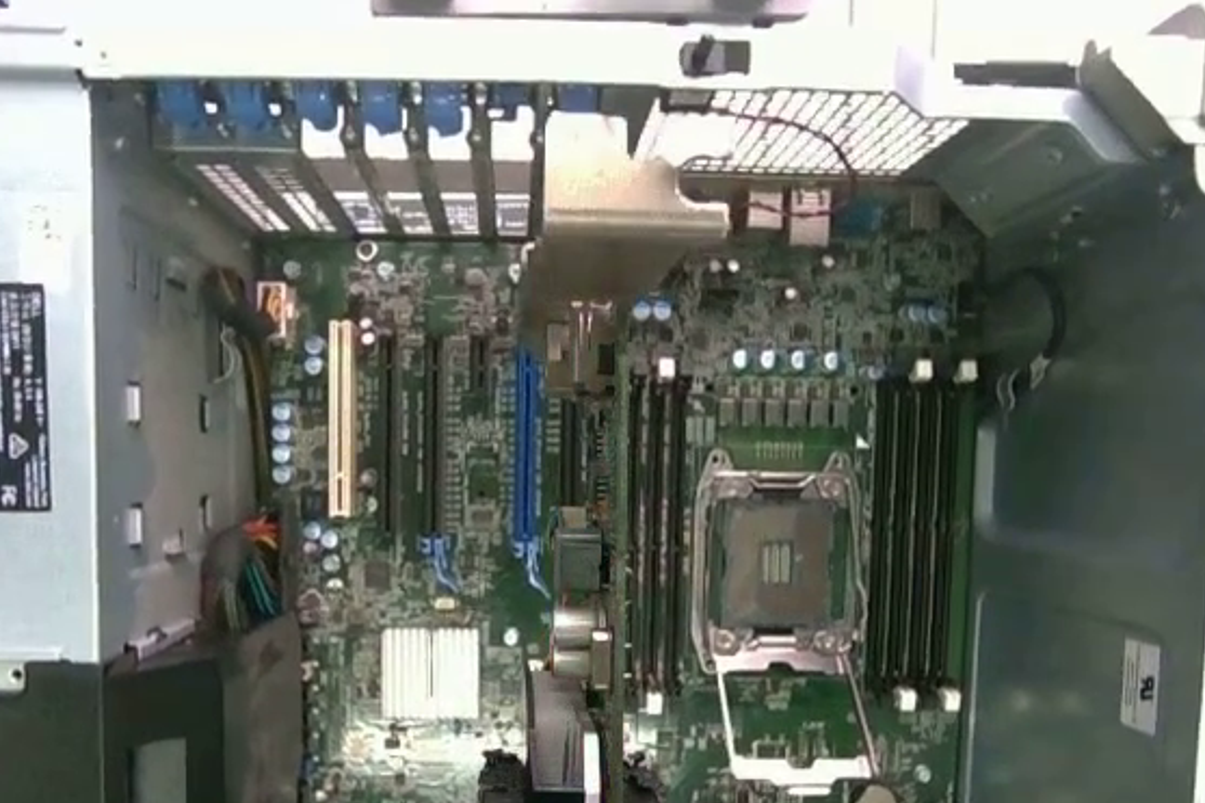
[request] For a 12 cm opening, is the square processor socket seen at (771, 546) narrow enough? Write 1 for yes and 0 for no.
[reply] 1
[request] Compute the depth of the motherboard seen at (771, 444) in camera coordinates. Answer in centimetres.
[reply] About 38.8 cm from the camera.
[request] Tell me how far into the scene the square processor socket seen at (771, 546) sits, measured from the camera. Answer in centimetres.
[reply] Roughly 39.0 cm.
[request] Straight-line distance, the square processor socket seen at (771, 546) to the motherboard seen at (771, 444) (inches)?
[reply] About 1.8 in.
